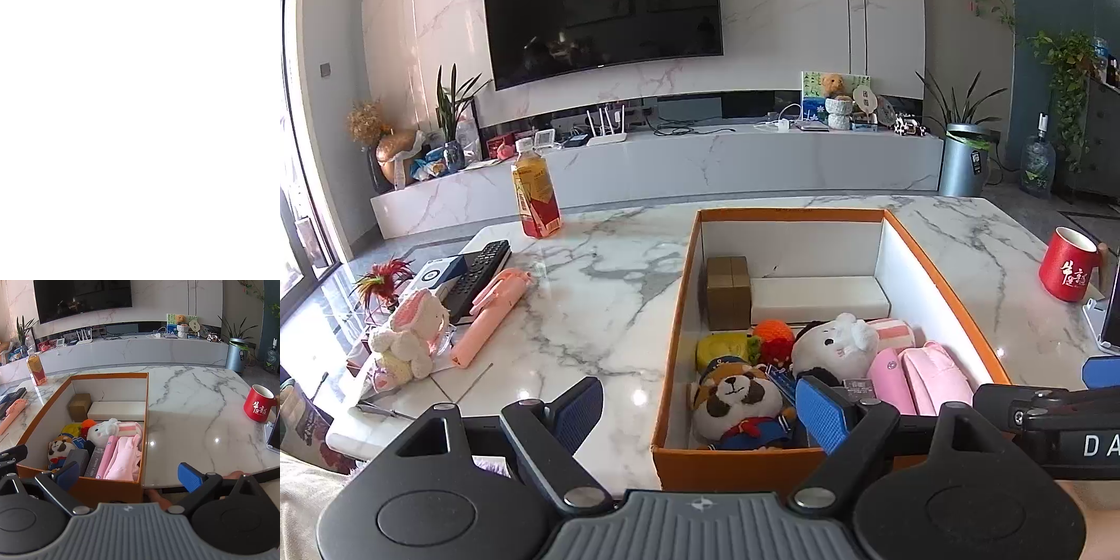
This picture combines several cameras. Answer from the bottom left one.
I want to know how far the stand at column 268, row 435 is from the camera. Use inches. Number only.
14.0
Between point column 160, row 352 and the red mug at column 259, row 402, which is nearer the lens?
red mug at column 259, row 402
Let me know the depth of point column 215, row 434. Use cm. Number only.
38.8
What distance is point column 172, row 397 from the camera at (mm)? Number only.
519
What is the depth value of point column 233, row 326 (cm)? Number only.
177.1
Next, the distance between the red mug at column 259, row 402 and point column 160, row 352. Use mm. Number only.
1559
